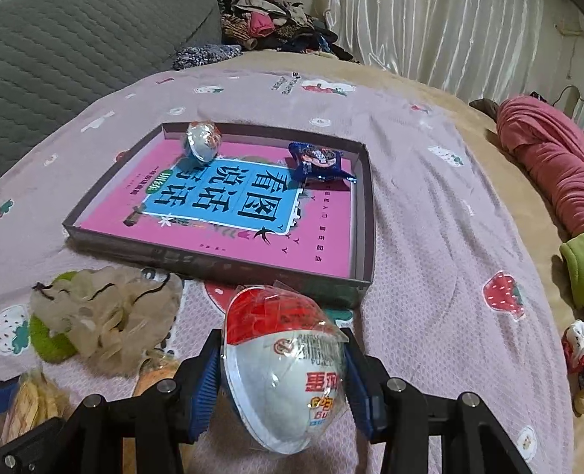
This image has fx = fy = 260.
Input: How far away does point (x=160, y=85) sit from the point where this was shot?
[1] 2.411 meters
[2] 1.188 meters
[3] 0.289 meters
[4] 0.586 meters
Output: [4]
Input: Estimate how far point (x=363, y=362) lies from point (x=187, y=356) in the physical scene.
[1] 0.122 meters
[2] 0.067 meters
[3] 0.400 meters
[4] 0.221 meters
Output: [1]
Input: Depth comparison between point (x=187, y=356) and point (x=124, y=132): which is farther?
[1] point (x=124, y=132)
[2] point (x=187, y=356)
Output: [1]
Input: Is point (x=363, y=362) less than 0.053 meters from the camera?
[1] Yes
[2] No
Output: [2]
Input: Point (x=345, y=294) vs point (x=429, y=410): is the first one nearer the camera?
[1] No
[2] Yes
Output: [1]
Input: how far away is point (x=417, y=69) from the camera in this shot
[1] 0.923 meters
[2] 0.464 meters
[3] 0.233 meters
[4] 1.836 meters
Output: [4]
